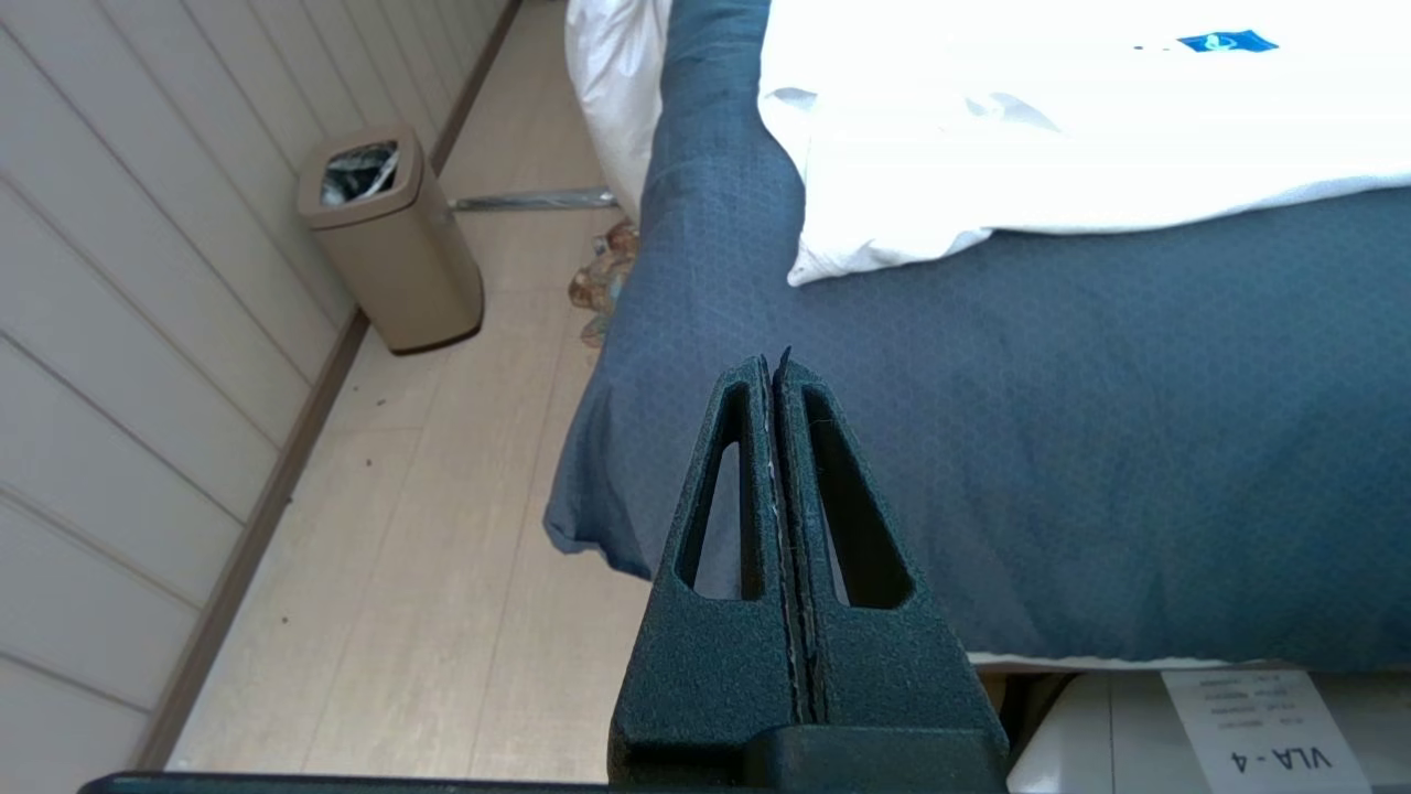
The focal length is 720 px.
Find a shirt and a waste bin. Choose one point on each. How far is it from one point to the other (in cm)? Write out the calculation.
Shirt: at (993, 145), depth ~ 38.7 cm
Waste bin: at (385, 244), depth ~ 123.3 cm
Offset across the image ~ 72.5 cm
Depth offset = 123.3 - 38.7 = 84.6 cm
Straight-line distance = sqrt(offset across the image**2 + depth offset**2) = sqrt(72.5**2 + 84.6**2) = 111.4 cm
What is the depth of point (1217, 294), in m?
0.340
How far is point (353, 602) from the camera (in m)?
1.157
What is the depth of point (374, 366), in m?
1.423
